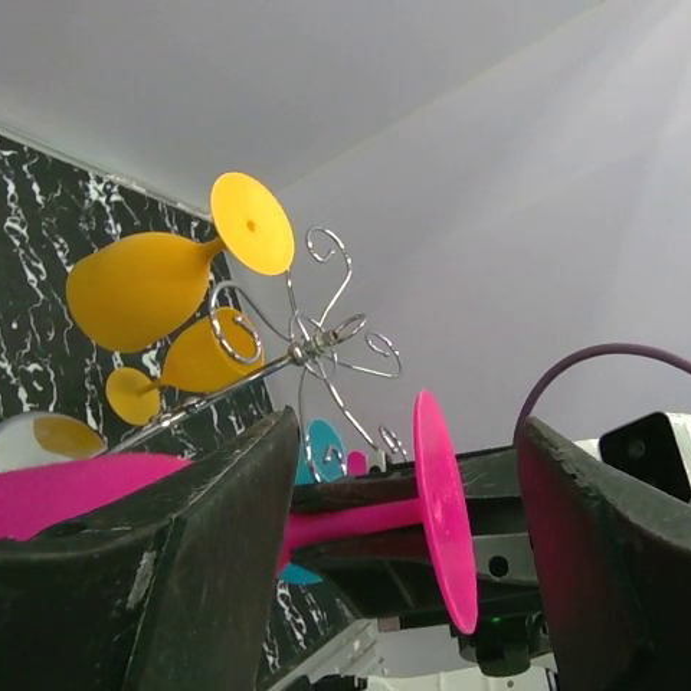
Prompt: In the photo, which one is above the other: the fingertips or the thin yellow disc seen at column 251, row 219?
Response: the thin yellow disc seen at column 251, row 219

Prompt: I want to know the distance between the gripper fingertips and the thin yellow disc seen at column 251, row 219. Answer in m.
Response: 0.284m

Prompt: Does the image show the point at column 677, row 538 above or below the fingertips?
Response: below

